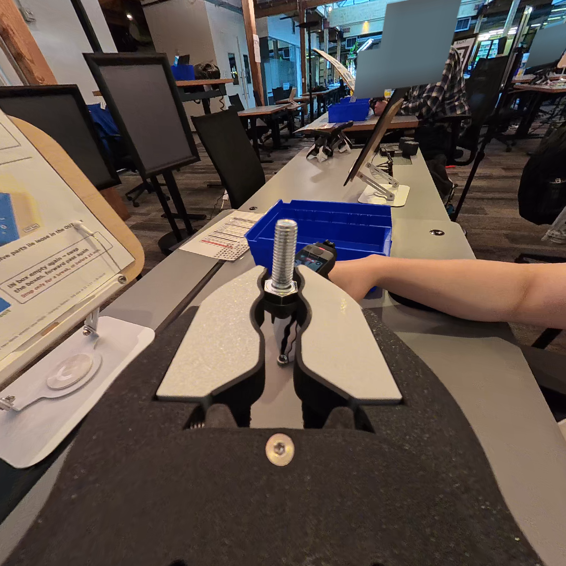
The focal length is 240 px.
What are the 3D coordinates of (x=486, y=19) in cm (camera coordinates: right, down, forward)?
(395.6, -510.5, 460.8)

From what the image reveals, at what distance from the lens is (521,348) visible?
0.476m

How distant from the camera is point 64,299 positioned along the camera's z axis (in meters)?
0.296

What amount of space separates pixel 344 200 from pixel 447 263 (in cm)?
64.7

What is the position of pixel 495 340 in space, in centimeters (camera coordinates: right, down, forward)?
(33.9, 9.1, 37.8)

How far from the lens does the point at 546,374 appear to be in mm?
433

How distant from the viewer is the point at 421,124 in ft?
5.645

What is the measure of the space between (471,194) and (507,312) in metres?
2.857

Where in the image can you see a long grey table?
[434,214]

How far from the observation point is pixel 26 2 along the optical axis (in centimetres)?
317.7

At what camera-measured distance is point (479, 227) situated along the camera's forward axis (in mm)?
1979

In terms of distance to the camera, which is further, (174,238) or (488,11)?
(488,11)

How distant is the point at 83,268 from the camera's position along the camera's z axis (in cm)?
31.9

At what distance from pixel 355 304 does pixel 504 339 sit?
1.421ft

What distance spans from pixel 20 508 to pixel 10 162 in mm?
392

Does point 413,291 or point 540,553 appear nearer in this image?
point 540,553

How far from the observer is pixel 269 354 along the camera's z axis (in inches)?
15.36

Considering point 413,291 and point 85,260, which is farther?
point 413,291
